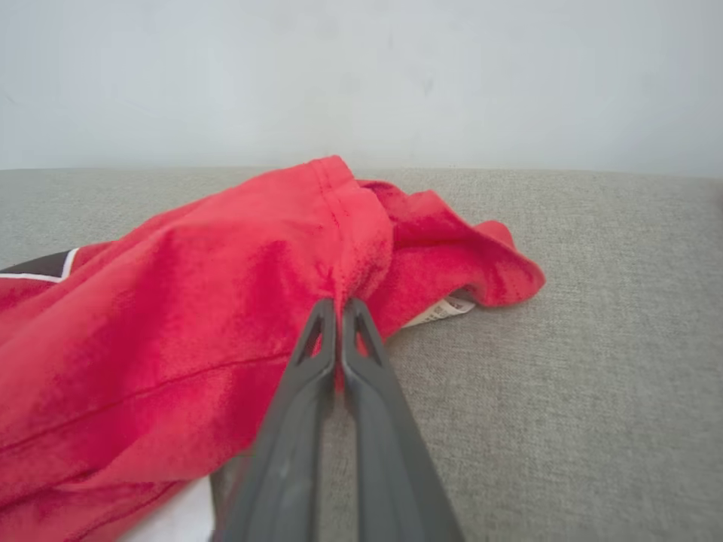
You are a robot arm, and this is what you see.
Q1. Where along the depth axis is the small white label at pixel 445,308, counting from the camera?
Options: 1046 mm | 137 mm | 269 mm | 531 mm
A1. 137 mm

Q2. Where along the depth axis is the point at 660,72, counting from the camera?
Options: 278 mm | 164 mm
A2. 278 mm

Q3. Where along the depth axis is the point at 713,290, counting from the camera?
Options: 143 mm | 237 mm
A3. 143 mm

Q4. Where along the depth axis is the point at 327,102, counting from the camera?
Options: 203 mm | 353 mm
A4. 353 mm

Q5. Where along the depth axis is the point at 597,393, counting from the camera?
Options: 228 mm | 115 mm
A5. 115 mm

